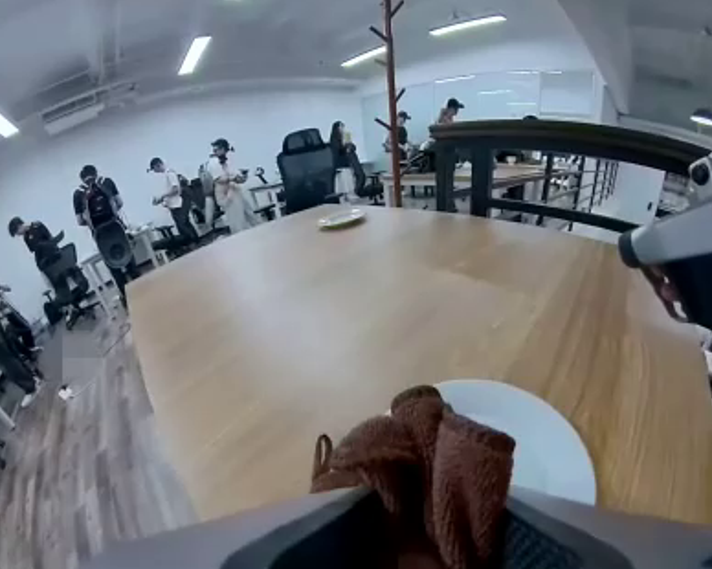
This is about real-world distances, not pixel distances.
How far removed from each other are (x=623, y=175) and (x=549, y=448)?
16.275 feet

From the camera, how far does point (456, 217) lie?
2.441ft

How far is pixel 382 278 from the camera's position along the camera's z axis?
1.428 feet

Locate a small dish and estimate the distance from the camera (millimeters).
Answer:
(342,221), 829 millimeters

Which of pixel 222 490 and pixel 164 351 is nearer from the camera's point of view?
pixel 222 490

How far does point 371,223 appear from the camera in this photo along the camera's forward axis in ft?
2.596

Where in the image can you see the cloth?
(435,470)

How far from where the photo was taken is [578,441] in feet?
0.418

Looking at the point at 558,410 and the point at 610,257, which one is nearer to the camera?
the point at 558,410

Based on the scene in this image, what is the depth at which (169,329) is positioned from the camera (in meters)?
0.417

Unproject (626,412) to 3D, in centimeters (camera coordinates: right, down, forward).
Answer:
(21.4, 9.3, 13.8)

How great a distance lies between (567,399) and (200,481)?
0.303 meters

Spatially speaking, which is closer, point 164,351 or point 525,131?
point 164,351

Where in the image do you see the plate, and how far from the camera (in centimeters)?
(551, 441), 13.5 centimeters

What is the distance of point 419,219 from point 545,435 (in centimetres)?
67.9

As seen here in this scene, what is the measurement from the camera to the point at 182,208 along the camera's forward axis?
395.5 centimetres

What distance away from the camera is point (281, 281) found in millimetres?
494

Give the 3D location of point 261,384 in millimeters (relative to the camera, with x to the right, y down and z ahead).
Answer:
(-96, 95, 262)

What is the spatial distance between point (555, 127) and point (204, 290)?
0.851 m

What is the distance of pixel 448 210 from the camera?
93.0cm
